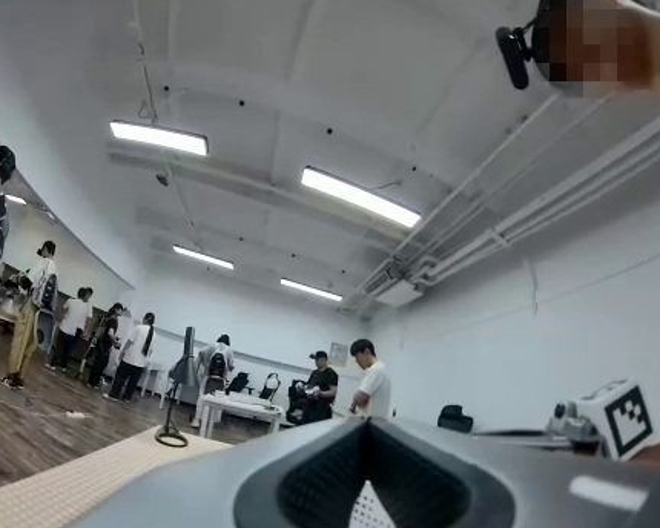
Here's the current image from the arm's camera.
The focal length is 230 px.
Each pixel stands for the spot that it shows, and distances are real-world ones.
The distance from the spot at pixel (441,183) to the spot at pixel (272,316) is 4.29 m.
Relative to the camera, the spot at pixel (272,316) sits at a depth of 5.17 m.
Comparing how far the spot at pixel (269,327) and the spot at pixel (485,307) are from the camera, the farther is the spot at pixel (269,327).
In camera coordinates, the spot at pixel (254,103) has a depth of 2.40 m.
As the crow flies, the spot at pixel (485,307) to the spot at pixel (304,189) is 2.92 m.
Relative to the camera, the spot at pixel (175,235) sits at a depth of 4.46 m.
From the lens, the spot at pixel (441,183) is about 2.70 m away.
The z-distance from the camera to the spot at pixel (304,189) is 3.32 m.
